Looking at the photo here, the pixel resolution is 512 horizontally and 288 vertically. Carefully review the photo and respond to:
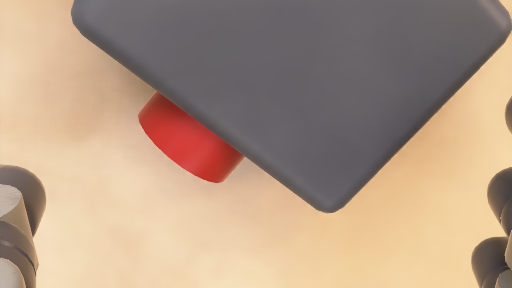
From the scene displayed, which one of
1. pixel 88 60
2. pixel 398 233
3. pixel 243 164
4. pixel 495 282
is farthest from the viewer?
pixel 398 233

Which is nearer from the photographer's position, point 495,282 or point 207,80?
point 207,80

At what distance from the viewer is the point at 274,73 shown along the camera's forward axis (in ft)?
0.434

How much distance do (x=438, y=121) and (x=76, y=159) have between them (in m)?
0.169

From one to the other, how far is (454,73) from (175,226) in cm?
14.2

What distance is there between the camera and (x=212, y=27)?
0.411 ft

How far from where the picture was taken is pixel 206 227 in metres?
0.218

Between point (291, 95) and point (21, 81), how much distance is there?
118 millimetres

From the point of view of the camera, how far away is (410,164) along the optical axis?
8.58 inches

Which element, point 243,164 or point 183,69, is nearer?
point 183,69

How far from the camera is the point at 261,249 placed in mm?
226

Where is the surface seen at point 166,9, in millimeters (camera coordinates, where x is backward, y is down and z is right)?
(-122, -37, -25)

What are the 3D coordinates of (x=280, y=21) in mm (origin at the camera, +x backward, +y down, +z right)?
(-127, -35, 7)

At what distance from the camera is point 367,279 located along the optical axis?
0.241 metres

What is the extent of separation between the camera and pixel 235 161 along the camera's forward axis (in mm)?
154

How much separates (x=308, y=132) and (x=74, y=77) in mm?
105

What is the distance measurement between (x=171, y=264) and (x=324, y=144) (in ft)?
0.393

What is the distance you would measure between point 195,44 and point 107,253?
134 millimetres

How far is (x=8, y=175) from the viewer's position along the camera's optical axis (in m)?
0.146

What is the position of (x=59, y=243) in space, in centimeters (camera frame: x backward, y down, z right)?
(-21.2, 4.8, -9.4)

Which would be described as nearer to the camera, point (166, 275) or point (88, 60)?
point (88, 60)

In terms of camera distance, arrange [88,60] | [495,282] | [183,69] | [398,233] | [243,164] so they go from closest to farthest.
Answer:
[183,69] < [495,282] < [88,60] < [243,164] < [398,233]

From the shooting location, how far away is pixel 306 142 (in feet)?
0.465
